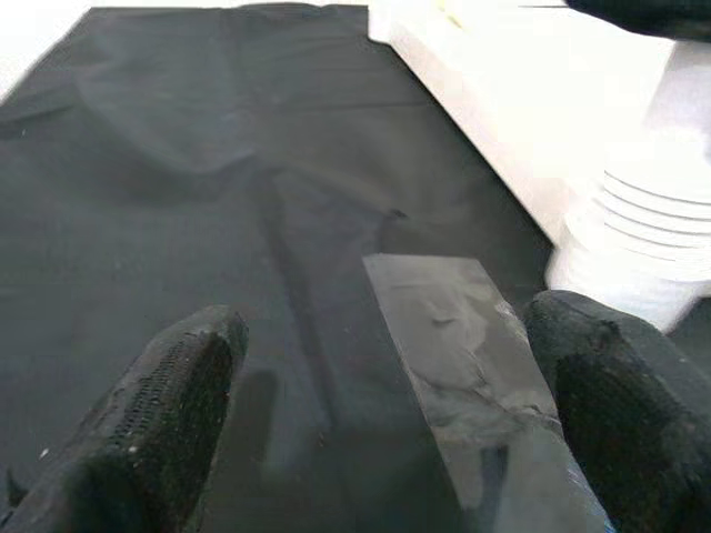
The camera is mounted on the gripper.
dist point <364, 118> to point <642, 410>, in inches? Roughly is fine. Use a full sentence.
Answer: The estimated distance from point <642, 410> to point <364, 118> is 13 inches.
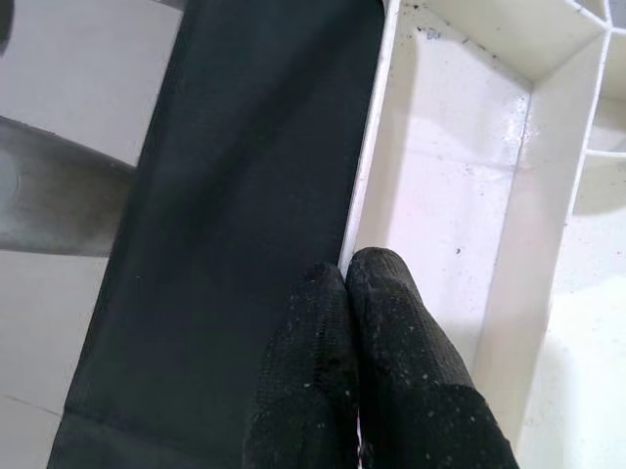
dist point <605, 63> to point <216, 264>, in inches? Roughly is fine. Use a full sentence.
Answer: The estimated distance from point <216, 264> to point <605, 63> is 6 inches.
